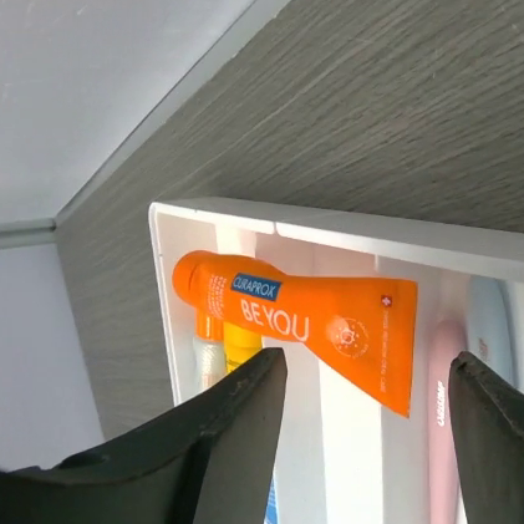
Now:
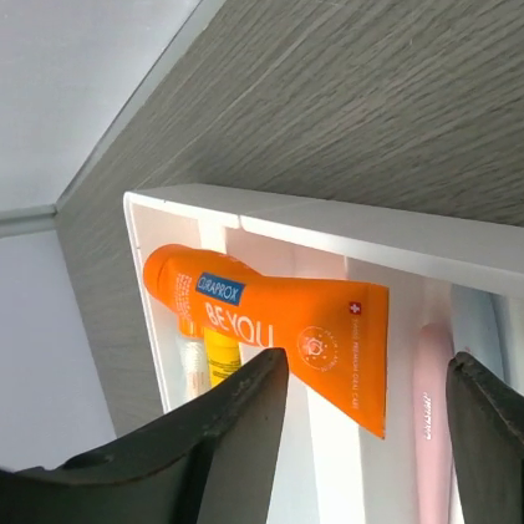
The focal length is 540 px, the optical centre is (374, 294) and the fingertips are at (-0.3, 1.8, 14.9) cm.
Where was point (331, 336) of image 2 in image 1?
[363, 326]
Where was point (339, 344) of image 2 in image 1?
[370, 333]
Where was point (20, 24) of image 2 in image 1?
[61, 45]
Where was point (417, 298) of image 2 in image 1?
[434, 296]
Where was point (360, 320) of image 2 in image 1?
[390, 311]
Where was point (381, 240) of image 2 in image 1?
[412, 241]
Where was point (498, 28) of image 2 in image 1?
[512, 67]
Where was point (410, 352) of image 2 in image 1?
[427, 344]
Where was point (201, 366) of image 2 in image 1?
[216, 367]
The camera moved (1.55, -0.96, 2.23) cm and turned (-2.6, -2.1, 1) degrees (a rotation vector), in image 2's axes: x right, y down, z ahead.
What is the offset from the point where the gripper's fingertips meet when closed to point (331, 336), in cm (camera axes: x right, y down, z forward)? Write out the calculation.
In image 1: (363, 326)
Lens distortion: small
With the camera's turn undone = (363, 326) rotated by (2.6, 2.1, -1) degrees = (383, 301)
Parallax in x = 383 - 331 = 52 px
Pixels from centre = 383 - 374 = 9 px
Depth = (focal length * move right - pixels from centre * move ahead) / parallax = (540 * 1.55 - 9 * 2.23) / 52 = (837 - 20.07) / 52 = 816.93 / 52 = 15.7 cm
Right of the camera = (x - centre x) * depth / focal length = (331 - 374) * 15.7 / 540 = -1.3 cm
Down from the camera = (y - centre y) * depth / focal length = (336 - 294) * 15.7 / 540 = 1.2 cm
From the fingertips = (right, down, depth) - fingertips = (-1.3, 1.2, 15.7) - (-0.3, 1.8, 14.9) = (-1.0, -0.6, 0.8) cm
Between the fingers? maybe
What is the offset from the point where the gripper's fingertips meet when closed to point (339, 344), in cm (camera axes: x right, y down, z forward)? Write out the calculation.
In image 1: (370, 333)
Lens distortion: small
With the camera's turn undone = (370, 333) rotated by (2.6, 2.1, -1) degrees = (390, 308)
Parallax in x = 390 - 339 = 51 px
Pixels from centre = 390 - 374 = 16 px
Depth = (focal length * move right - pixels from centre * move ahead) / parallax = (540 * 1.55 - 16 * 2.23) / 51 = (837 - 35.68) / 51 = 801.32 / 51 = 15.7 cm
Right of the camera = (x - centre x) * depth / focal length = (339 - 374) * 15.7 / 540 = -1.0 cm
Down from the camera = (y - centre y) * depth / focal length = (344 - 294) * 15.7 / 540 = 1.5 cm
From the fingertips = (right, down, depth) - fingertips = (-1.0, 1.5, 15.7) - (-0.3, 1.8, 14.9) = (-0.7, -0.3, 0.8) cm
Between the fingers? maybe
